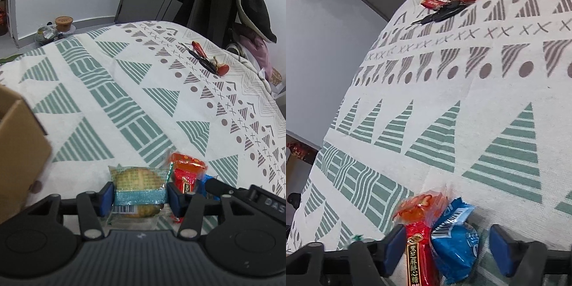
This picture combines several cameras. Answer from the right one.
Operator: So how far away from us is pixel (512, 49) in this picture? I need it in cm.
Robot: Its depth is about 21.3 cm.
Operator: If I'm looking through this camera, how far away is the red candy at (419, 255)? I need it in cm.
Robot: Roughly 16.4 cm.
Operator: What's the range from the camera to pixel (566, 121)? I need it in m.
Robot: Its depth is about 0.144 m.
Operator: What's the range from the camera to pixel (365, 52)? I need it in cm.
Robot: Its depth is about 143.2 cm.
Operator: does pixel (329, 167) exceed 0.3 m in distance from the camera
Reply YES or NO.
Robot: YES
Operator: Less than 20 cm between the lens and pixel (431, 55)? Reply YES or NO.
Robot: NO
